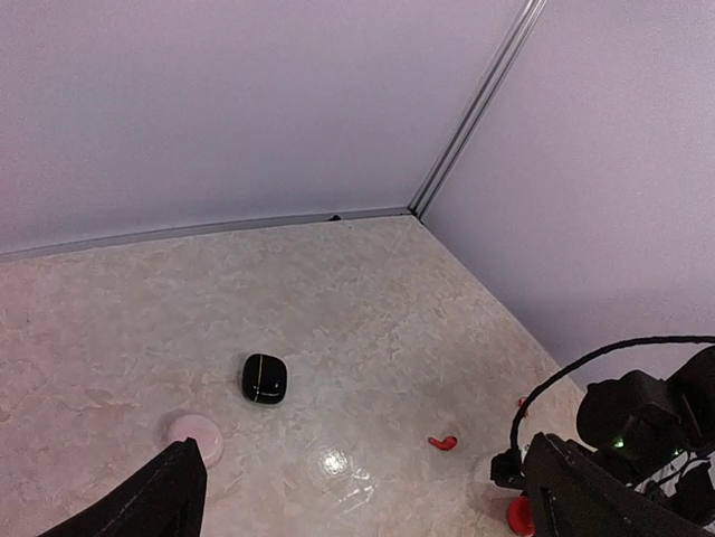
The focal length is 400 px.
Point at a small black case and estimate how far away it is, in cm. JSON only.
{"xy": [264, 380], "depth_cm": 36.7}
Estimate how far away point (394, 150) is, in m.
0.717
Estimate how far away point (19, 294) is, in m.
0.315
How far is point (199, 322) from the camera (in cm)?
41.0
